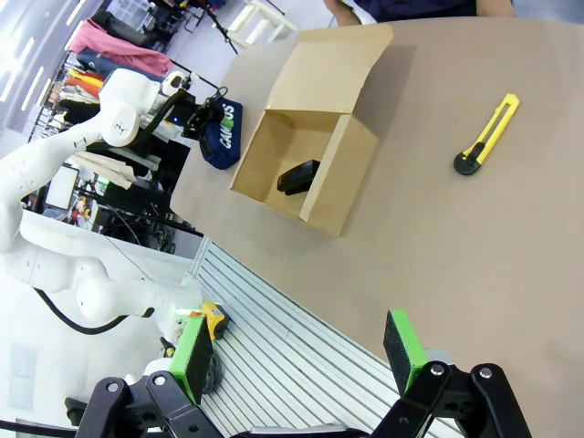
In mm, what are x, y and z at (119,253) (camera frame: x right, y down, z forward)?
(-1075, 170, 1858)

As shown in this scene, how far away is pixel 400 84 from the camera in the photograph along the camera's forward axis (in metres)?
0.533

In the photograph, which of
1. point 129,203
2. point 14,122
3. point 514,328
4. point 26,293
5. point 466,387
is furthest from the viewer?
point 14,122

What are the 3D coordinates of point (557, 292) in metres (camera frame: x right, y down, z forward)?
(0.305, 0.077, 0.289)

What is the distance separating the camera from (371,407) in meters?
0.540

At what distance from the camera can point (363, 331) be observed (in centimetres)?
46.2

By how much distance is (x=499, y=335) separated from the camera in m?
0.327

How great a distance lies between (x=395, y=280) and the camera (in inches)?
17.77

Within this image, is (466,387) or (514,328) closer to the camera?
(466,387)

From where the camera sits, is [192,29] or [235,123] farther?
[192,29]

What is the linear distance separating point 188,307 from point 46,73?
6815 millimetres

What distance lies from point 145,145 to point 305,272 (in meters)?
1.690

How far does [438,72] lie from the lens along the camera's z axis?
0.481 metres

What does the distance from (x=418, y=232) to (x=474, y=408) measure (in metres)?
0.373

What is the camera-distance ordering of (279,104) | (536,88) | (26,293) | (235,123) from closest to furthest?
1. (536,88)
2. (279,104)
3. (235,123)
4. (26,293)

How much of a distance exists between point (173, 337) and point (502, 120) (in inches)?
40.16

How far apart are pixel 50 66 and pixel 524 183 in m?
7.532

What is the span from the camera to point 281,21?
7.473ft

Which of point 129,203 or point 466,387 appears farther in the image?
point 129,203

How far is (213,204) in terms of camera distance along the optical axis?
0.854 meters

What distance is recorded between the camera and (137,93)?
67.3cm

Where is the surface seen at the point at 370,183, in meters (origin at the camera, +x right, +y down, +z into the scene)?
(0.128, -0.068, 0.527)

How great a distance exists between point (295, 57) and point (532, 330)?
0.648 metres
